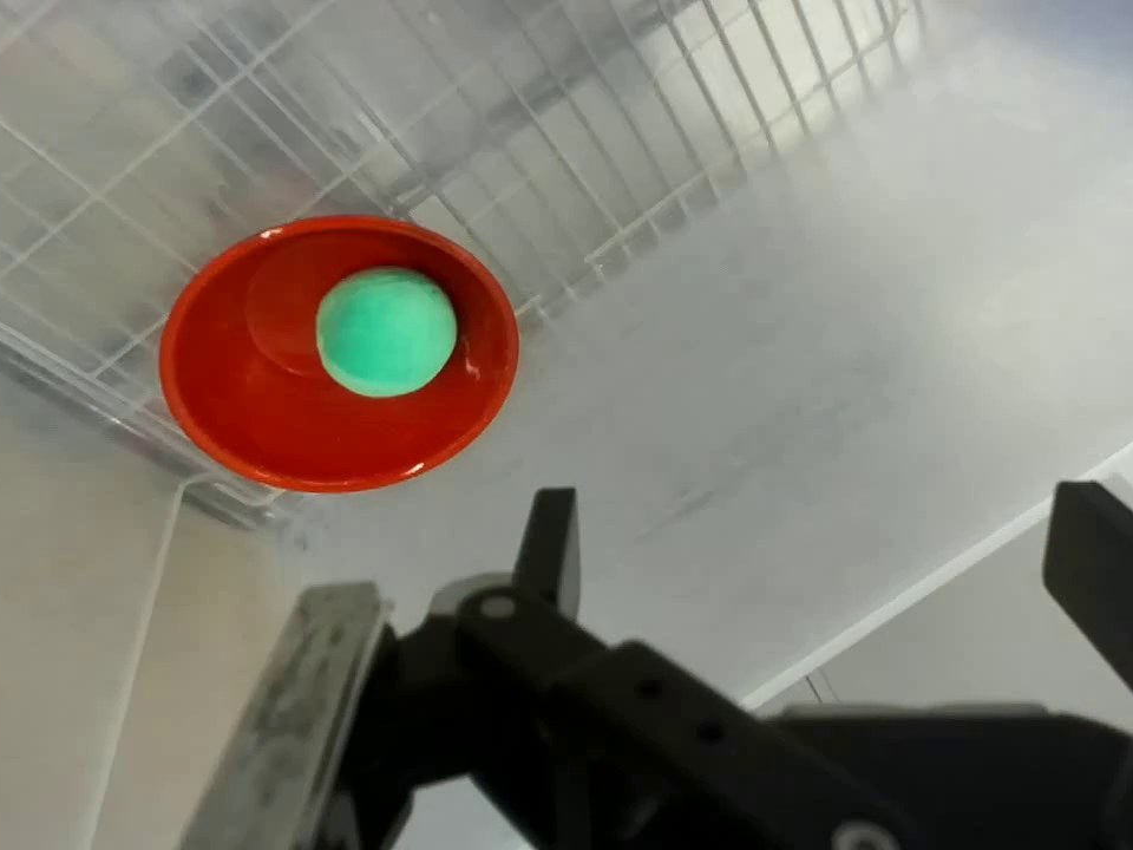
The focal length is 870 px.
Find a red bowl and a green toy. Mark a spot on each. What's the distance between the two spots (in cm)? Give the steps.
Red bowl: pixel (274, 406), depth ≈ 43.8 cm
Green toy: pixel (386, 333), depth ≈ 40.2 cm
Difference in the image plane ≈ 7.6 cm
Depth difference = 43.8 − 40.2 = 3.6 cm
Distance = √(difference in the image plane² + depth difference²) = √(7.6² + 3.6²) = 8.4 cm
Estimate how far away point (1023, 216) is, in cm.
52.4
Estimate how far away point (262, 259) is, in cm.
40.2
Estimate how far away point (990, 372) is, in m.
0.54
